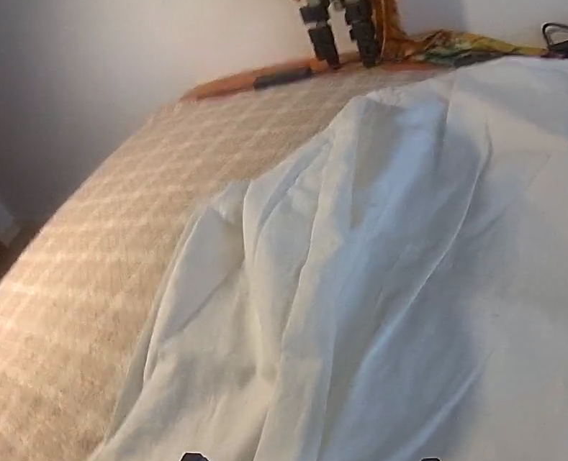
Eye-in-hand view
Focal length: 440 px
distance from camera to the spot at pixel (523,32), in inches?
14 in.
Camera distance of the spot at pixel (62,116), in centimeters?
78 cm.
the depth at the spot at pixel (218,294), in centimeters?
24 cm.
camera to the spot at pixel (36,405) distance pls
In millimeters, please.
244 mm.
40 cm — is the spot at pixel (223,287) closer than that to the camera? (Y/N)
Y.
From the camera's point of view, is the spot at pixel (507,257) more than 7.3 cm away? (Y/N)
Y.
